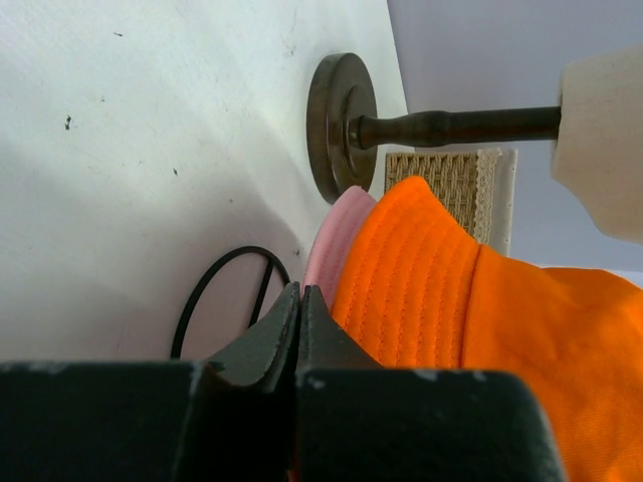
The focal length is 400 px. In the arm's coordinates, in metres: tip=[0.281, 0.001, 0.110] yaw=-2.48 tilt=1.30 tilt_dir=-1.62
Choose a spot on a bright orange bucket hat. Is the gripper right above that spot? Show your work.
Bright orange bucket hat: pixel (427, 298)
Spot straight below the gripper: (124, 274)
Gap right in the image ≈ 0.034 m
Gap up in the image ≈ -0.006 m
Image right, in the arm's axes = (cos(yaw), sin(yaw)) = (cos(-2.48), sin(-2.48)) = (-0.789, -0.614)
Image up, in the arm's axes = (-sin(yaw), cos(yaw)) = (0.614, -0.789)
Move = gap right × image right + gap up × image up = 0.034 × (-0.789, -0.614) + (-0.006) × (0.614, -0.789) = (-0.031, -0.016) m
Target = tip + move = (0.281, 0.001) + (-0.031, -0.016) = (0.250, -0.015) m
Distance to move = √((-0.031)² + (-0.016)²) = 0.035 m
Lined up (within 0.02 m)? 0.035 ≥ 0.02, so no
